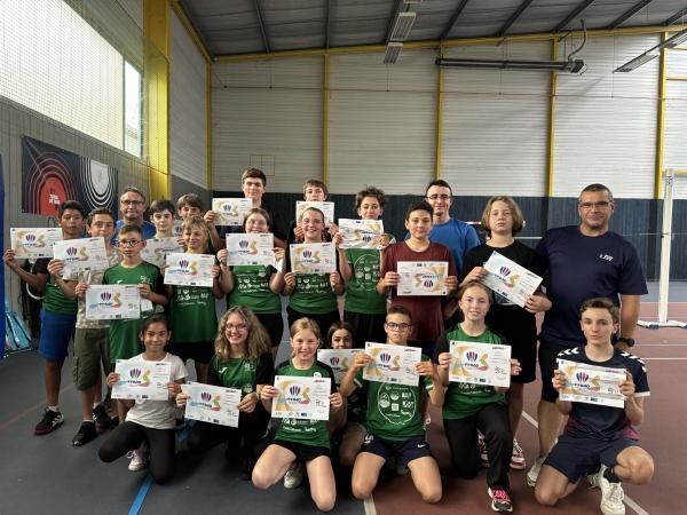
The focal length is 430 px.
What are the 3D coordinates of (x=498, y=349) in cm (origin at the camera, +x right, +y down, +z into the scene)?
(106, 63, 293)

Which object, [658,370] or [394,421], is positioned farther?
[658,370]

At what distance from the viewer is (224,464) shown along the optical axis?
3297 millimetres

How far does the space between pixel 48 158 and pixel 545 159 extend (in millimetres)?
14037

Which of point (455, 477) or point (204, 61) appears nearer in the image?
point (455, 477)

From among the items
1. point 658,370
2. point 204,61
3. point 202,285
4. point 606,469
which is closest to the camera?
point 606,469

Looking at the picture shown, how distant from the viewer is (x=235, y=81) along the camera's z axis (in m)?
14.0

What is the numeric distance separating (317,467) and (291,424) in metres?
0.35

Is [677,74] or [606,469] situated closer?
[606,469]

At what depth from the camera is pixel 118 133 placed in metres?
8.95

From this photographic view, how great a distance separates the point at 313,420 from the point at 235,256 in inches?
58.7

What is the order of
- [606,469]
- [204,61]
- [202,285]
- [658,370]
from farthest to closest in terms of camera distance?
[204,61] > [658,370] > [202,285] > [606,469]

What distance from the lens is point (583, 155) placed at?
14.4m

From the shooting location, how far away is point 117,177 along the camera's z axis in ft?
28.1

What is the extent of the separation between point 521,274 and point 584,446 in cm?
121

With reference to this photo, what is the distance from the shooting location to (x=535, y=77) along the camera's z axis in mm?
14320

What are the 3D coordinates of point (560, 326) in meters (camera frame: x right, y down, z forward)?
(1.60, 0.51, 3.14)

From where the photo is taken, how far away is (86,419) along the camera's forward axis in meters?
3.71

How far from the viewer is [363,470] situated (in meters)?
2.87

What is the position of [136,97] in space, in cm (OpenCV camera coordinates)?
(-472, -365, 973)

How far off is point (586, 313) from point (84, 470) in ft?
12.3

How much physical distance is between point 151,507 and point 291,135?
1267 cm

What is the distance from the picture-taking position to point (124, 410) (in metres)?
3.53
